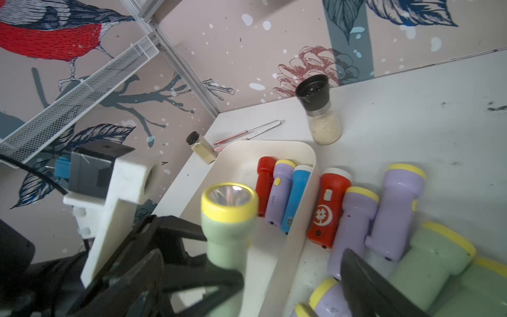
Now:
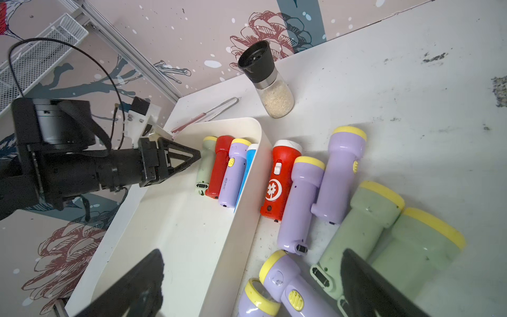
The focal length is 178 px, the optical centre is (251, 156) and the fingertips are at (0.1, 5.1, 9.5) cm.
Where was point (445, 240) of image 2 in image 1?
out of view
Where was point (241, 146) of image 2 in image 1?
[287, 167]
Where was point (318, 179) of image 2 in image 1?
[373, 212]
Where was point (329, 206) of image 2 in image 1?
[388, 242]
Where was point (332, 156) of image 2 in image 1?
[389, 191]
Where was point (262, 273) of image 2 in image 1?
[313, 299]
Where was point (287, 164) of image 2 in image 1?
[338, 192]
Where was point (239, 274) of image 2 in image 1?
[283, 296]
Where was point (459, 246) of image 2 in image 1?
out of view
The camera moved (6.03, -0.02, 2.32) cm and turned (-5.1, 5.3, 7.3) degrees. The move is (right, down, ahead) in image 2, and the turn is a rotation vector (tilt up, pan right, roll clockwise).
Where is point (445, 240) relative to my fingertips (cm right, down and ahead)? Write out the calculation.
Same point in image 1: out of view, so can't triangulate
Estimated depth ≈ 15.0 cm
Right of the camera ≈ 16.4 cm
Down from the camera ≈ 6.6 cm
Offset = (right, down, depth) − fingertips = (16.4, 6.6, 15.0) − (0.1, 5.1, 9.5) = (16.3, 1.5, 5.5) cm
Between the fingers? no
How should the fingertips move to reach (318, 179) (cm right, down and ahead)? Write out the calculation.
Same point in image 1: (373, 212)
Lens distortion: small
With the camera's turn undone = (373, 212) rotated by (5.1, -5.3, -7.3) degrees = (353, 179)
Shift in x = 353 − 318 = 35 px
Pixels from centre = 353 − 251 = 102 px
Depth = (focal length × move right − pixels from centre × move ahead) / shift = (178 × 6.03 − 102 × 2.32) / 35 = (1073.34 − 236.64) / 35 = 836.7 / 35 = 23.9 cm
Right of the camera ≈ 8.9 cm
Down from the camera ≈ 2.8 cm
Offset = (right, down, depth) − fingertips = (8.9, 2.8, 23.9) − (0.1, 5.1, 9.5) = (8.8, -2.3, 14.4) cm
Between the fingers? no
